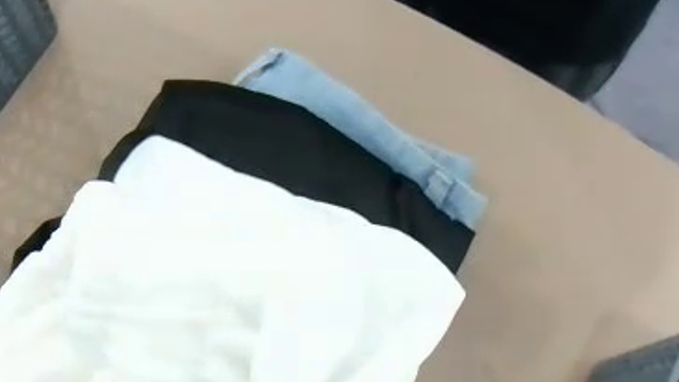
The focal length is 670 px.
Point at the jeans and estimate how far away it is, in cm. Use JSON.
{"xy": [279, 75], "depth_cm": 38.8}
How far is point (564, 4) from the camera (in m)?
0.492
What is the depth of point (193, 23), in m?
0.451
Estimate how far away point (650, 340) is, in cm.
40.8
